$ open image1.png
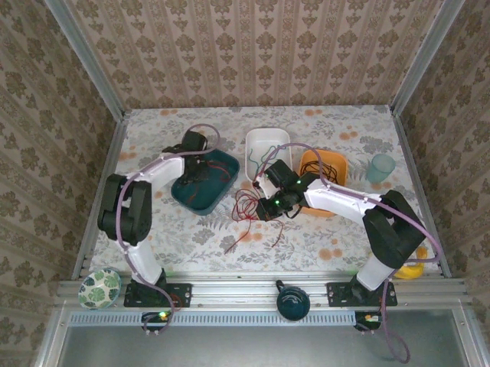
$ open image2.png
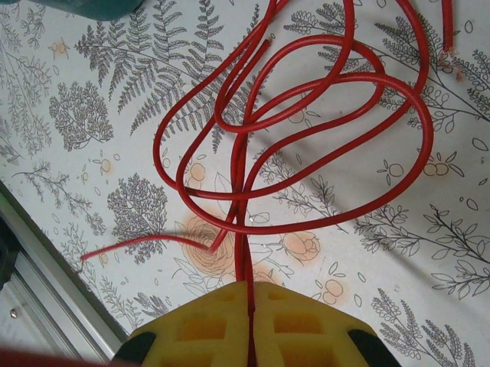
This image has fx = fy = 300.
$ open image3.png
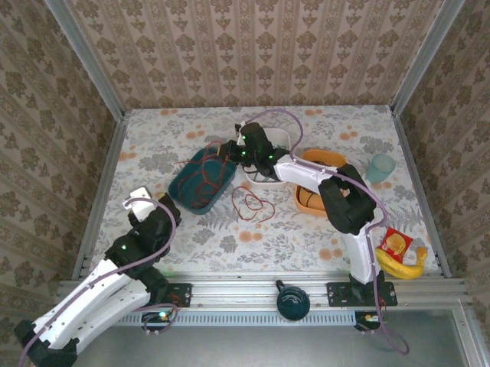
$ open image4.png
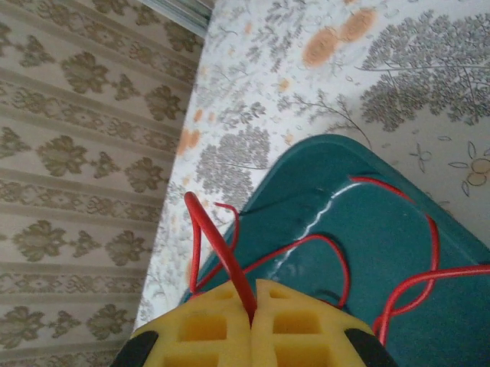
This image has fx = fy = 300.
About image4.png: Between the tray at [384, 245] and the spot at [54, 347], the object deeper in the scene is the spot at [54, 347].
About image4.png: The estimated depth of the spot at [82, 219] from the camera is 0.508m.
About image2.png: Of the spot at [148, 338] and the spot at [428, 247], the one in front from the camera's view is the spot at [148, 338].
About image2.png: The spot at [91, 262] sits 0.235m from the camera.
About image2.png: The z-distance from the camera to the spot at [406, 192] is 0.127m.
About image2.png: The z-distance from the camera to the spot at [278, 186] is 0.126m.
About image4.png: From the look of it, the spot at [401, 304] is 0.184m from the camera.
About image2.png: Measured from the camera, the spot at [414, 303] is 0.131m away.
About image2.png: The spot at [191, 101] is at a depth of 0.173m.
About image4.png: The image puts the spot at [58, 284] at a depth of 0.497m.
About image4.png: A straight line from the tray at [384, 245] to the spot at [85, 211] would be 0.482m long.
